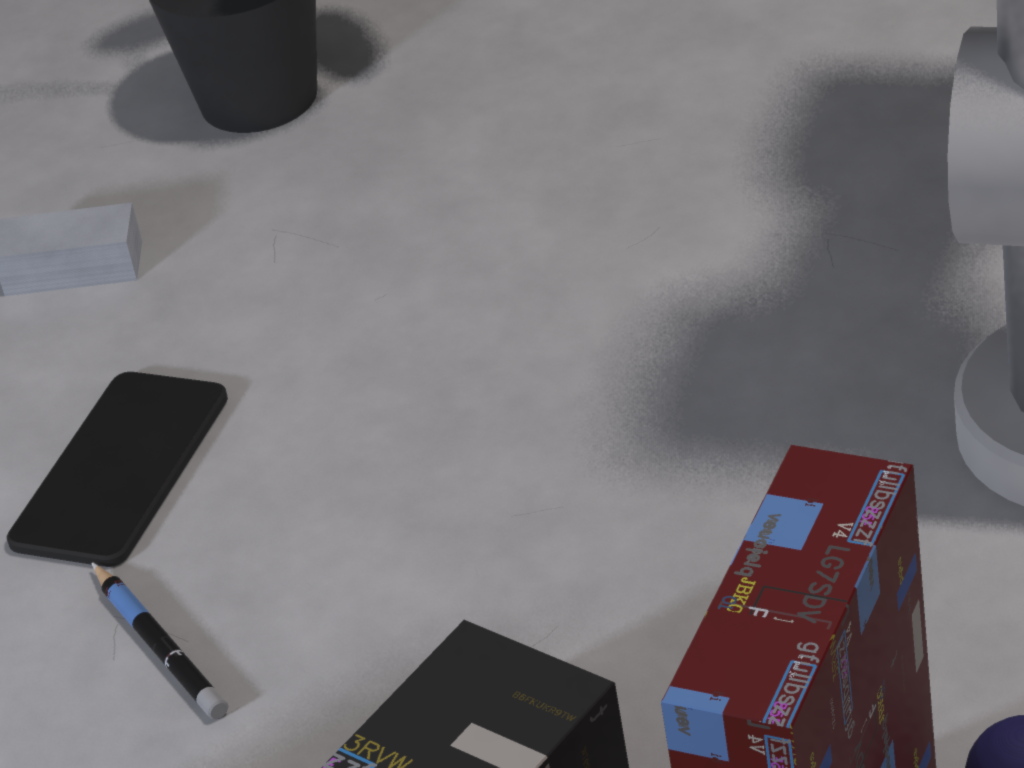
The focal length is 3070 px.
Check whether the distance from the camera to the phone at <117, 469> exceeds 4m. Return a boolean.
false

Which object has the greater depth, the marker at <162, 644> or the block at <69, 249>?
the block

Estimate how far from the lens the point at <364, 482> is.
around 1.7m

Length of the straight line joining the phone at <117, 469> and the point at <569, 64>?
around 0.4m

how far away is the point at <597, 233> from the camera in this shot
around 1.8m

camera-to-point at <569, 64> minus camera-to-point at <657, 682>?
around 0.4m

